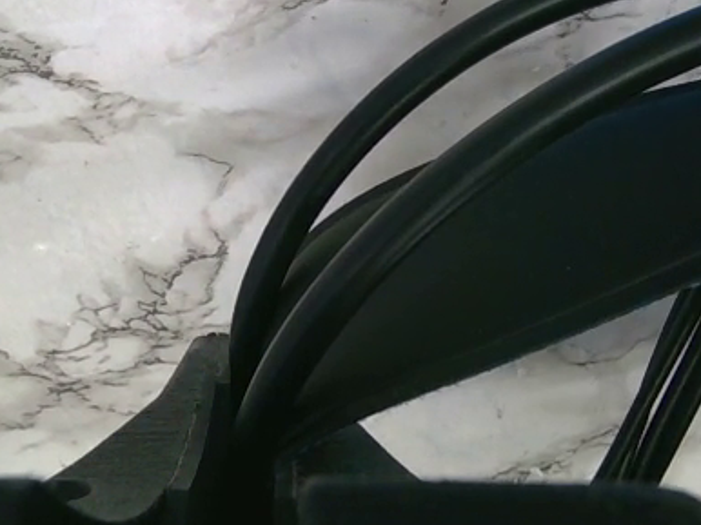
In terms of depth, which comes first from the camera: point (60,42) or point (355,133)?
point (355,133)
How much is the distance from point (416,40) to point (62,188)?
120 mm
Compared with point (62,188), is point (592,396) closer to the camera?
no
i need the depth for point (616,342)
270 mm
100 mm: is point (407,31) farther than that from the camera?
yes
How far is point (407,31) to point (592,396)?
157 mm
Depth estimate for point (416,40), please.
215 mm
